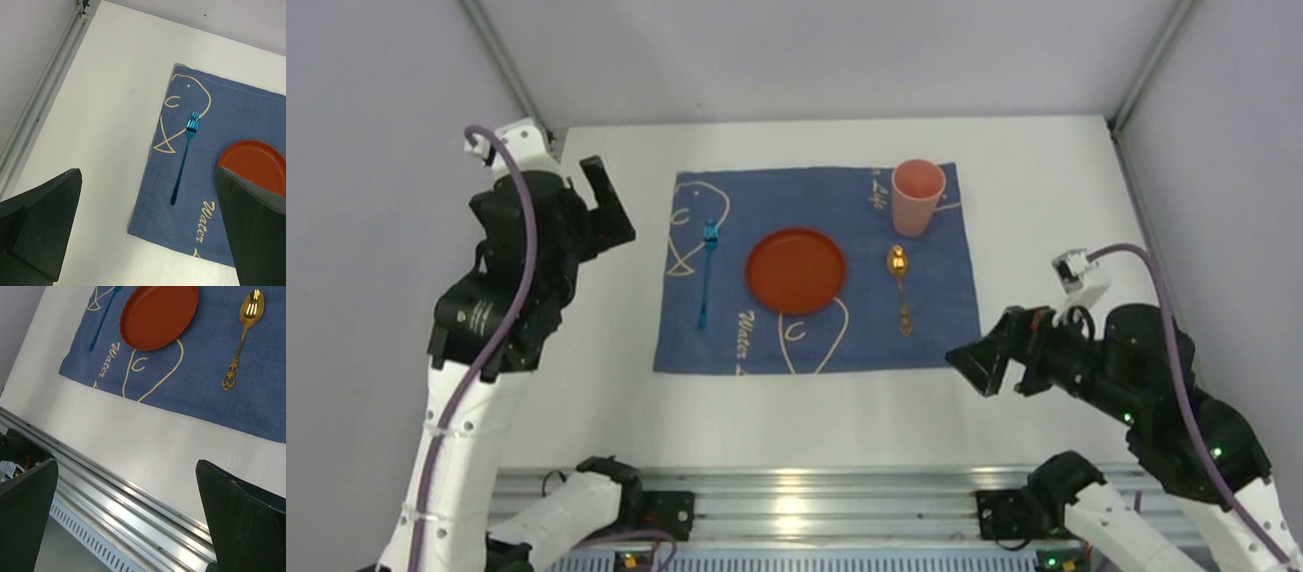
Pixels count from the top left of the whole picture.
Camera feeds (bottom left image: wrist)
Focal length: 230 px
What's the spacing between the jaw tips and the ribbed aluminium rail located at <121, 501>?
Something like 0.314 m.
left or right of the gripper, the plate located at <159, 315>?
That's right.
